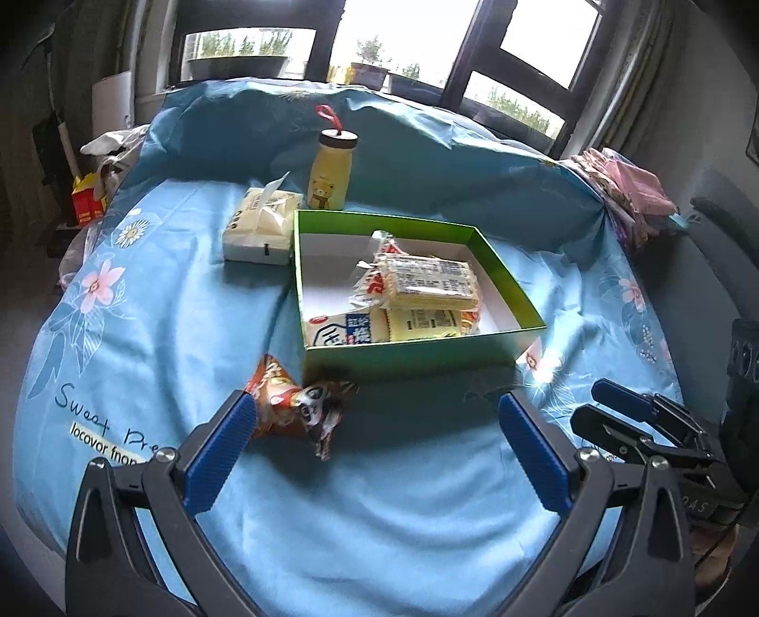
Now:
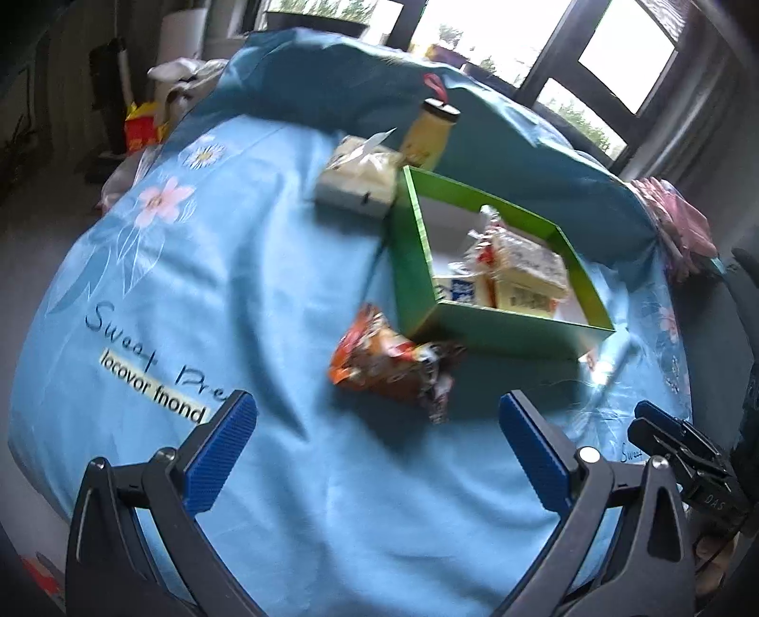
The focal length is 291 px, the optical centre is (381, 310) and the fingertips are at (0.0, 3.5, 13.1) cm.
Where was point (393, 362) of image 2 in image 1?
[274, 410]
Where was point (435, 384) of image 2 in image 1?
[319, 424]
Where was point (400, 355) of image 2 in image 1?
[279, 402]
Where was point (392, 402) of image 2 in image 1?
[295, 441]
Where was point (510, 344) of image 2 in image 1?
[415, 368]
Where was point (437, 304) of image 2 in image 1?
[306, 351]
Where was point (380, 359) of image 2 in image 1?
[265, 408]
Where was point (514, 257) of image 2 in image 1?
[403, 280]
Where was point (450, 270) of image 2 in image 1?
[349, 304]
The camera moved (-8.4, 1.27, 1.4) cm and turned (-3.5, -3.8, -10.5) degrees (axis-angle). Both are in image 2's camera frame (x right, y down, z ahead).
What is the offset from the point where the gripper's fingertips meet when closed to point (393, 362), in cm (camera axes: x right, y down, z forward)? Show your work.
Same point in image 1: (274, 410)
Lens distortion: too large to triangulate
Depth ≈ 19.1 cm
Right of the camera = (x - centre x) * depth / focal length = (393 - 381) * 19.1 / 291 = 0.8 cm
Down from the camera = (y - centre y) * depth / focal length = (362 - 310) * 19.1 / 291 = 3.4 cm
From the fingertips = (right, down, depth) - fingertips = (0.8, 3.4, 19.1) - (0.0, 3.5, 13.1) = (0.8, -0.1, 6.0) cm
Is that point where the fingertips would close? no
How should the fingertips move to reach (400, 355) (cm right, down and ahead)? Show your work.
Same point in image 1: (279, 402)
Lens distortion: too large to triangulate
Depth ≈ 19.1 cm
Right of the camera = (x - centre x) * depth / focal length = (400 - 381) * 19.1 / 291 = 1.2 cm
Down from the camera = (y - centre y) * depth / focal length = (355 - 310) * 19.1 / 291 = 3.0 cm
From the fingertips = (right, down, depth) - fingertips = (1.2, 3.0, 19.1) - (0.0, 3.5, 13.1) = (1.2, -0.5, 6.0) cm
Is that point where the fingertips would close? no
